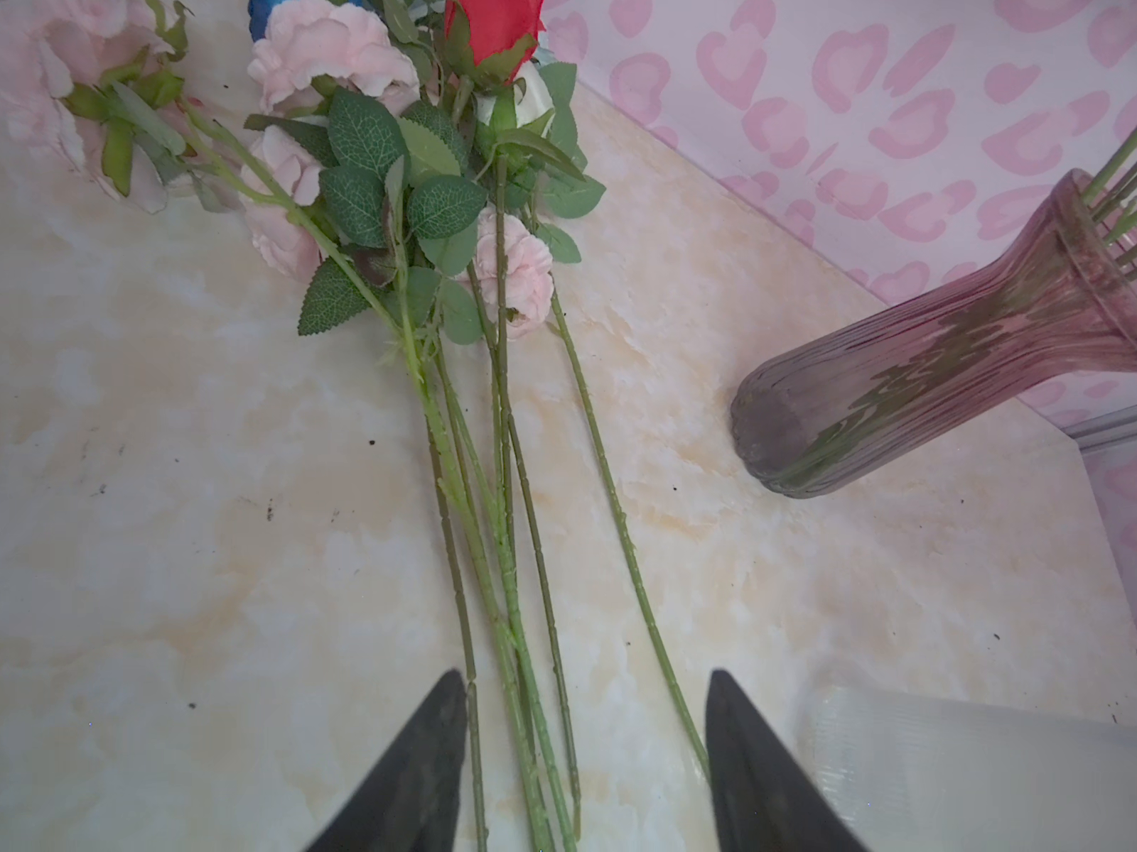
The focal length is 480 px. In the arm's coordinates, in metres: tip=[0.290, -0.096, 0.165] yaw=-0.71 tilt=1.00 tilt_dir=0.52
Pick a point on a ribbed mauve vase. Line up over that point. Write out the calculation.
Ribbed mauve vase: pixel (1043, 314)
Spot straight below the gripper: (419, 685)
Gap right in the picture ≈ 0.218 m
Gap up in the picture ≈ 0.138 m
Picture right, in the arm's axes = (cos(yaw), sin(yaw)) = (cos(-0.71), sin(-0.71)) = (0.758, -0.652)
Picture up, in the arm's axes = (-sin(yaw), cos(yaw)) = (0.652, 0.758)
Move = gap right × picture right + gap up × picture up = 0.218 × (0.758, -0.652) + 0.138 × (0.652, 0.758) = (0.255, -0.038) m
Target = tip + move = (0.290, -0.096) + (0.255, -0.038) = (0.545, -0.134) m
Distance to move = √(0.255² + (-0.038)²) = 0.258 m
Already lined up (within 0.02 m)? 0.258 ≥ 0.02, so no
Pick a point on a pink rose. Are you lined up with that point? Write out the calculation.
Pink rose: pixel (318, 40)
Spot straight below the gripper: (419, 685)
Gap right in the picture ≈ -0.093 m
Gap up in the picture ≈ 0.240 m
Picture right, in the arm's axes = (cos(yaw), sin(yaw)) = (cos(-0.71), sin(-0.71)) = (0.758, -0.652)
Picture up, in the arm's axes = (-sin(yaw), cos(yaw)) = (0.652, 0.758)
Move = gap right × picture right + gap up × picture up = -0.093 × (0.758, -0.652) + 0.240 × (0.652, 0.758) = (0.086, 0.243) m
Target = tip + move = (0.290, -0.096) + (0.086, 0.243) = (0.376, 0.147) m
Distance to move = √(0.086² + 0.243²) = 0.258 m
Lined up (within 0.02 m)? 0.258 ≥ 0.02, so no
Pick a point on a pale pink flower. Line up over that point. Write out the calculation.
Pale pink flower: pixel (285, 243)
Spot straight below the gripper: (419, 685)
Gap right in the picture ≈ -0.095 m
Gap up in the picture ≈ 0.184 m
Picture right, in the arm's axes = (cos(yaw), sin(yaw)) = (cos(-0.71), sin(-0.71)) = (0.758, -0.652)
Picture up, in the arm's axes = (-sin(yaw), cos(yaw)) = (0.652, 0.758)
Move = gap right × picture right + gap up × picture up = -0.095 × (0.758, -0.652) + 0.184 × (0.652, 0.758) = (0.048, 0.201) m
Target = tip + move = (0.290, -0.096) + (0.048, 0.201) = (0.338, 0.105) m
Distance to move = √(0.048² + 0.201²) = 0.207 m
Already lined up (within 0.02 m)? 0.207 ≥ 0.02, so no
